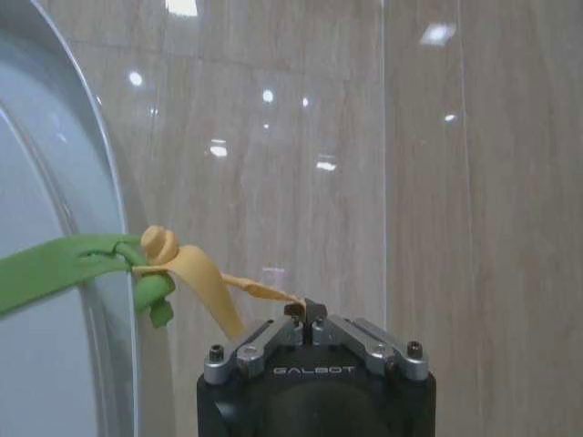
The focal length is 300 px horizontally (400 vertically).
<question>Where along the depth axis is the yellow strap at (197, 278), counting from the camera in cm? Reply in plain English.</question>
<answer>Close to 15.1 centimeters.</answer>
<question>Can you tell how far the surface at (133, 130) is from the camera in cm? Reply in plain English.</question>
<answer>Approximately 57.8 centimeters.</answer>
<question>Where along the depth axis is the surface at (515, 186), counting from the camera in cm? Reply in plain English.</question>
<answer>Around 29.6 centimeters.</answer>
